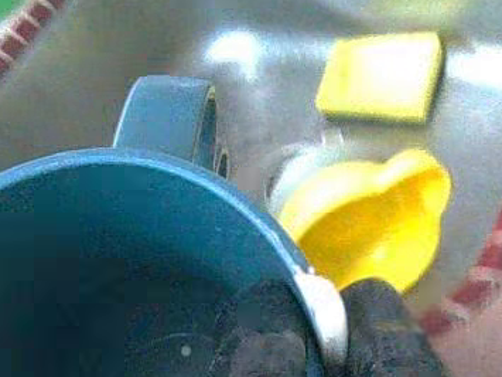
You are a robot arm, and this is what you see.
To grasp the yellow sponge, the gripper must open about 10 cm.
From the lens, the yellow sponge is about 46 cm away.
